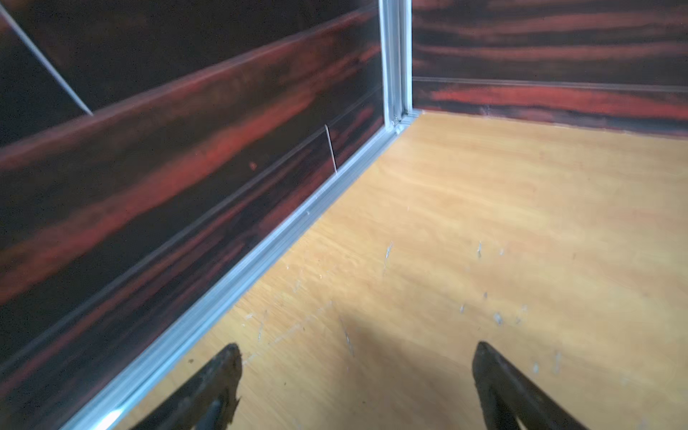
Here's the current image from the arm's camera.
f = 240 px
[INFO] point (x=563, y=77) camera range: 31.1 centimetres
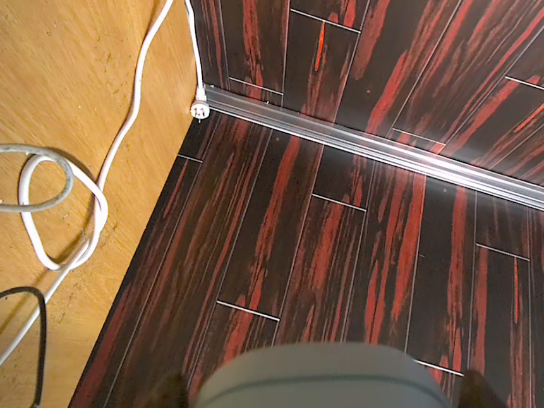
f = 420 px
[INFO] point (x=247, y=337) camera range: 76.0 centimetres
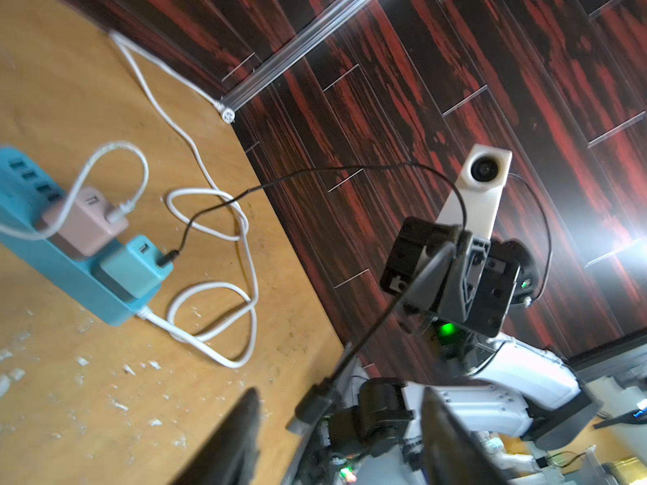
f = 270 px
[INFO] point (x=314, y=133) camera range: 76.4 centimetres
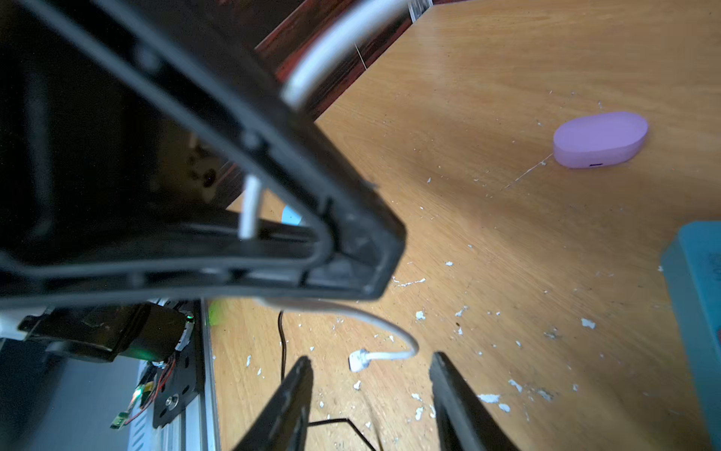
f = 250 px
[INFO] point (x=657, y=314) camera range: 15.6 centimetres
